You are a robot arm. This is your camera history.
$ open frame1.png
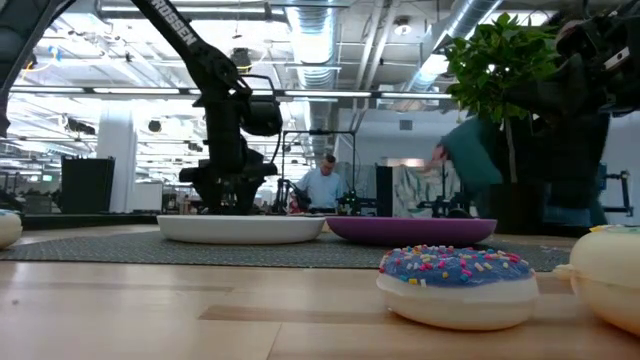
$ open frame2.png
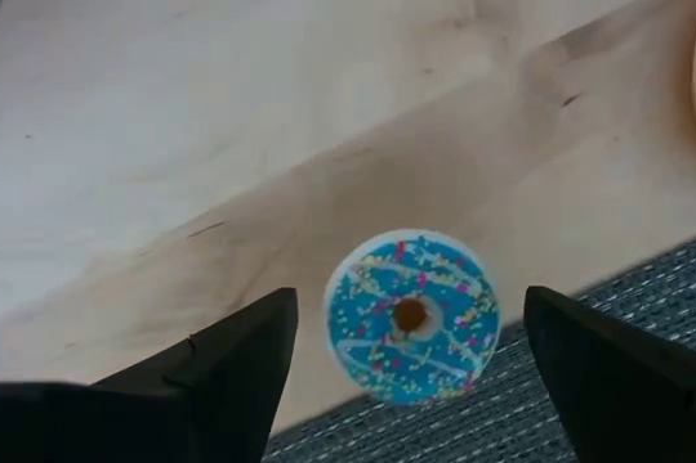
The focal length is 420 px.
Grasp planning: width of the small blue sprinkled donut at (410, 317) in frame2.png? 1.7 inches
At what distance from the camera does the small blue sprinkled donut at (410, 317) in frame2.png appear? 4.2 inches
